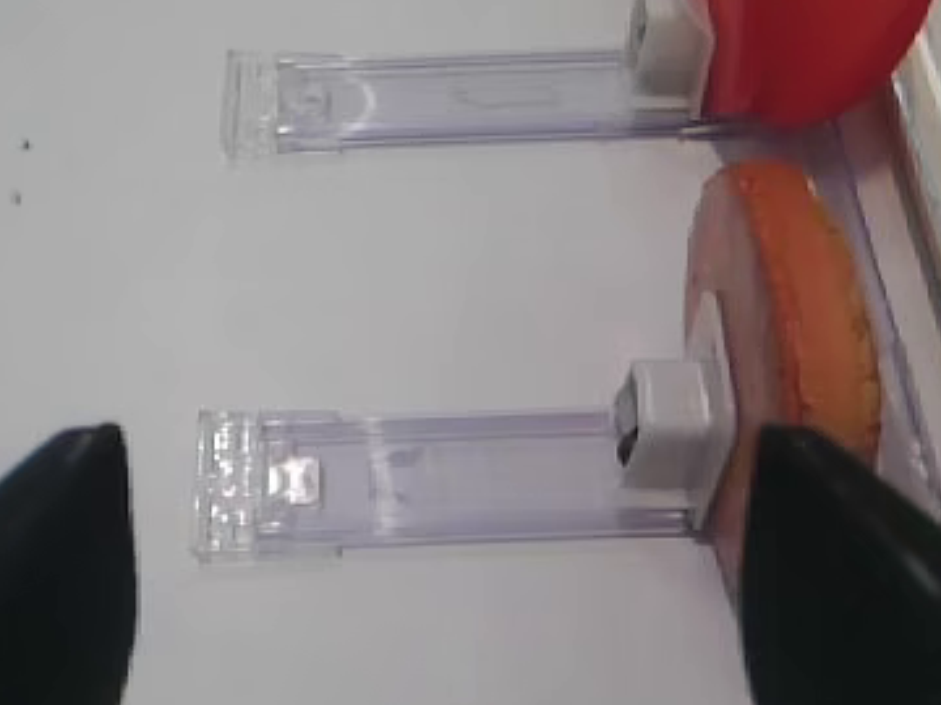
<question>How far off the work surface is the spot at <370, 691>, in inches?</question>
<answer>~0.0 inches</answer>
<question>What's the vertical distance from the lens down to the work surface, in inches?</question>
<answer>~12.2 inches</answer>
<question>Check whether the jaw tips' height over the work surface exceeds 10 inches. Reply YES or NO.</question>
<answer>NO</answer>
